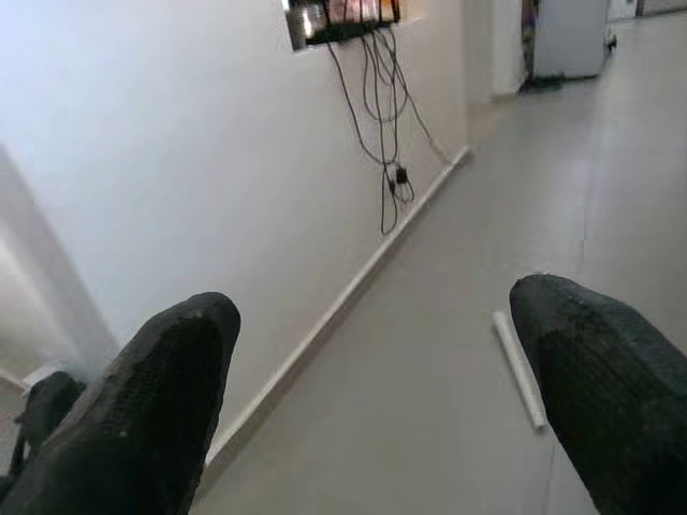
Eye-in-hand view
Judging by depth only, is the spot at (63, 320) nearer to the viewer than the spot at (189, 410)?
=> No.
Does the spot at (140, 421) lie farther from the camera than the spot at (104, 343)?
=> No.
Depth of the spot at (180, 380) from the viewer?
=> 73 millimeters.
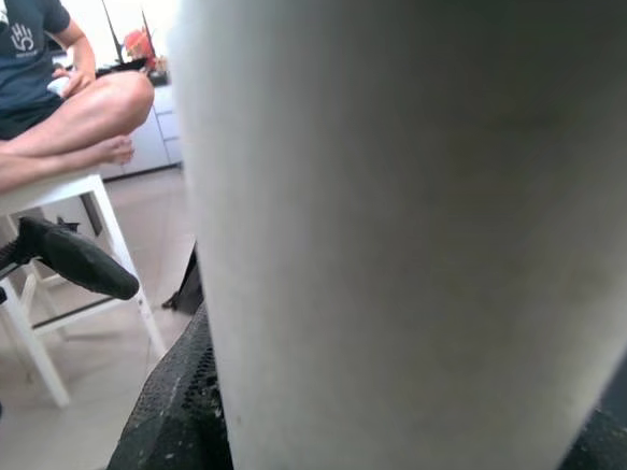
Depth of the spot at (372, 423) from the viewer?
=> 62 millimeters.
